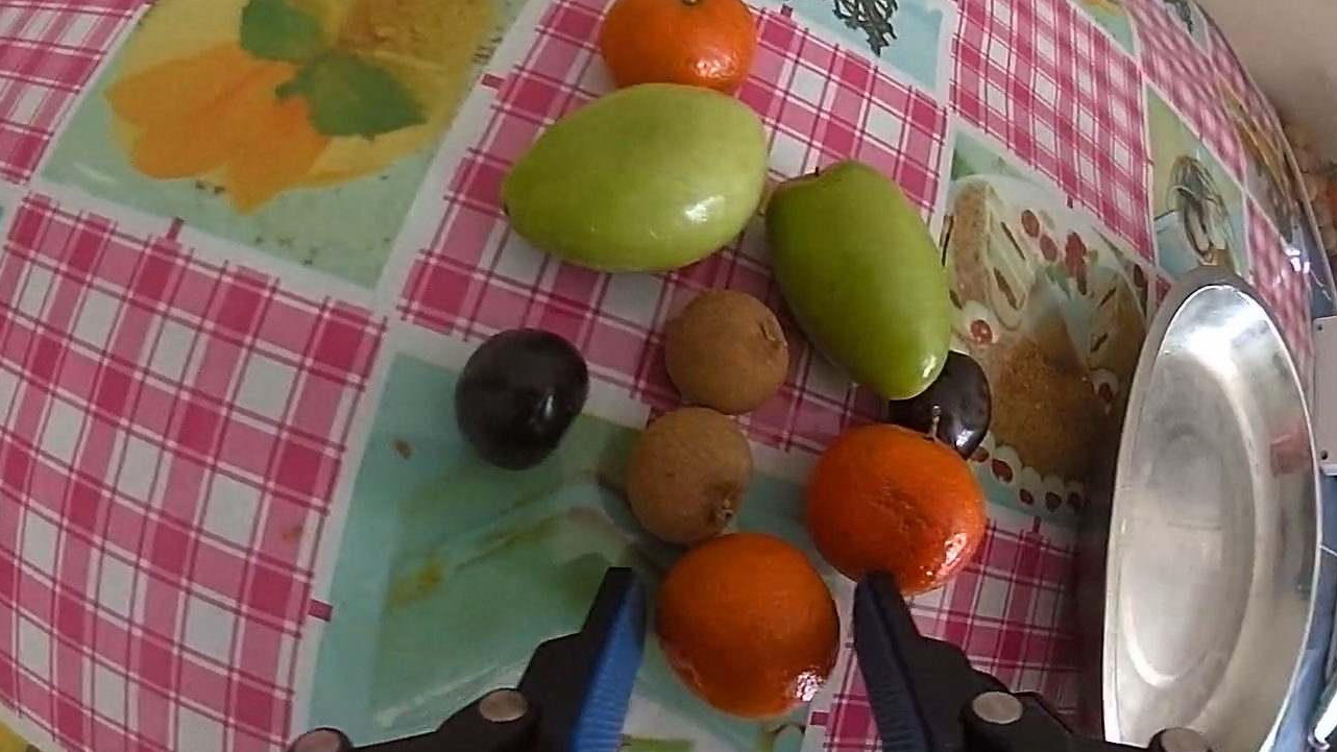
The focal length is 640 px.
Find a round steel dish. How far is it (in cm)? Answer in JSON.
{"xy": [1210, 568], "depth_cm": 23.4}
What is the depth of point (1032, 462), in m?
0.19
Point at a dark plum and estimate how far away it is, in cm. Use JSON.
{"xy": [520, 390], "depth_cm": 10.7}
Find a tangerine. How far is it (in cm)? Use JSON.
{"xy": [746, 616], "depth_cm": 11.0}
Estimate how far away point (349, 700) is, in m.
0.10
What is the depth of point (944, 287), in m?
0.14
